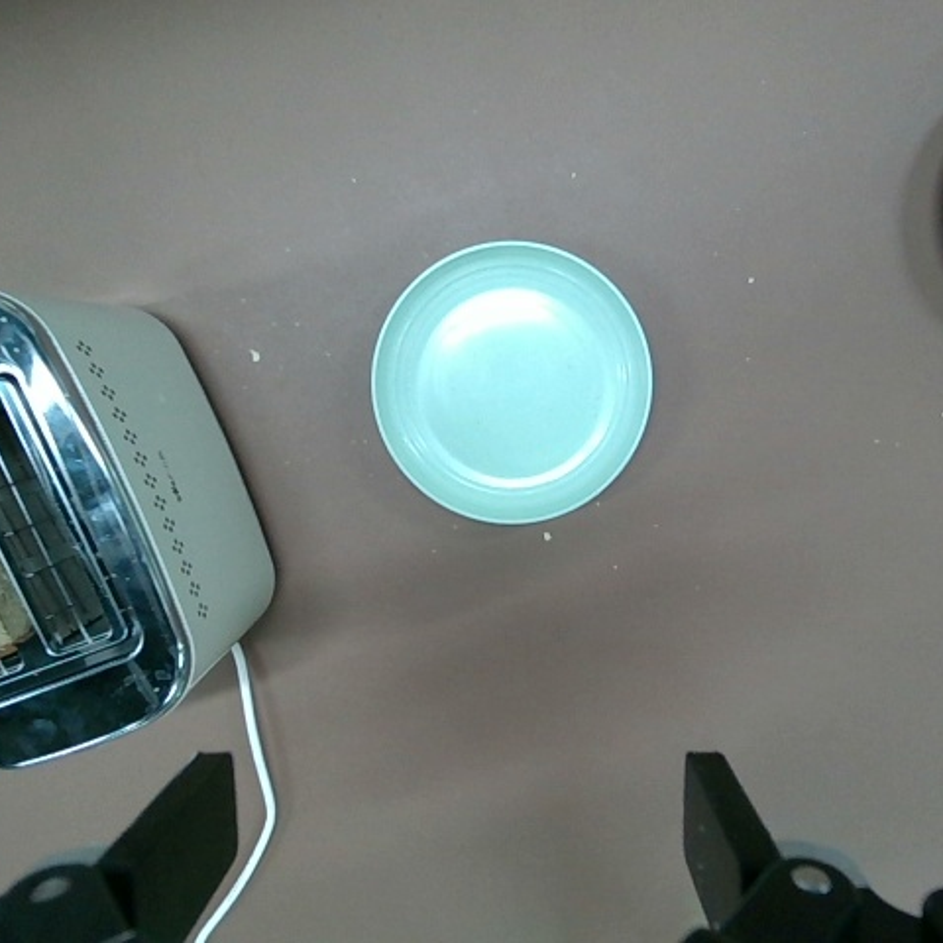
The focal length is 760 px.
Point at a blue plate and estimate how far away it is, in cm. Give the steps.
Pixel: (511, 354)
Edge pixels: (413, 481), (611, 283)
Size in the image = sqrt((611 - 413)^2 + (481 - 283)^2) = 280 px
Physical size ≈ 19.8 cm
Depth = focal length * physical size / size in the image = 760 * 19.8 / 280 = 53.7 cm
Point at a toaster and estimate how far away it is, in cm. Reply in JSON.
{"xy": [57, 417], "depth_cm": 38.0}
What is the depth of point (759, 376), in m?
0.562
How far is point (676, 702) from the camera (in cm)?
60.1
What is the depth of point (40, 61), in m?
0.521
